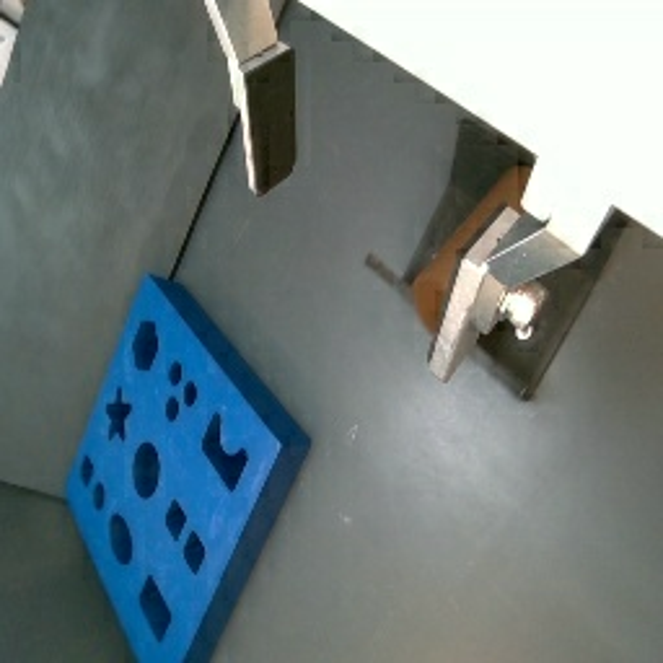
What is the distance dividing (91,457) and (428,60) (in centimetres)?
49.7

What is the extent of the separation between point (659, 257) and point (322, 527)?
0.295 meters

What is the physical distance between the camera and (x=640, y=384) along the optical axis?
0.261 m

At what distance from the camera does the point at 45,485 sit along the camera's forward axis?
1.706 ft

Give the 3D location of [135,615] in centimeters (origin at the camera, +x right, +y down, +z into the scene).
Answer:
(-18.7, 20.9, 39.9)

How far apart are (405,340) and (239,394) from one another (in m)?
0.149

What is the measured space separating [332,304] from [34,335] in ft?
1.176

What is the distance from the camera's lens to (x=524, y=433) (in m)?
0.292

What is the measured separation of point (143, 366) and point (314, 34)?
322mm

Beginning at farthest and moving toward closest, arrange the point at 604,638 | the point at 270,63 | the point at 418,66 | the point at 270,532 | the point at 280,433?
the point at 270,532
the point at 280,433
the point at 604,638
the point at 270,63
the point at 418,66

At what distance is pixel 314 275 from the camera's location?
0.393 m

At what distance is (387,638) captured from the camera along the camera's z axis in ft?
1.071

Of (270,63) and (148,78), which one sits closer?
(270,63)

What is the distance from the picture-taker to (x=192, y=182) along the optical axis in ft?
1.524

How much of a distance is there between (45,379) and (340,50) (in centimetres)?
44.3

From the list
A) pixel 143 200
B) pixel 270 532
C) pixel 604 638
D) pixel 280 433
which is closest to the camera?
pixel 604 638

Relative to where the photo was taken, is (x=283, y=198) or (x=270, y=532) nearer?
(x=270, y=532)

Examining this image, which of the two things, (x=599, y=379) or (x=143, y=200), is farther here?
(x=143, y=200)

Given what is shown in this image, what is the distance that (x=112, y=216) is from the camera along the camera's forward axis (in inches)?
17.91

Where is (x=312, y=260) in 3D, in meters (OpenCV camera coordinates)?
(-0.011, -0.054, 0.396)

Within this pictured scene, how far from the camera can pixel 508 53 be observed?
0.224ft

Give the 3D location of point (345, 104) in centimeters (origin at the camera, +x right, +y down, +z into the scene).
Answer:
(2.2, -16.8, 39.3)

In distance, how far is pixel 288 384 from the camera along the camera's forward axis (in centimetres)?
39.6
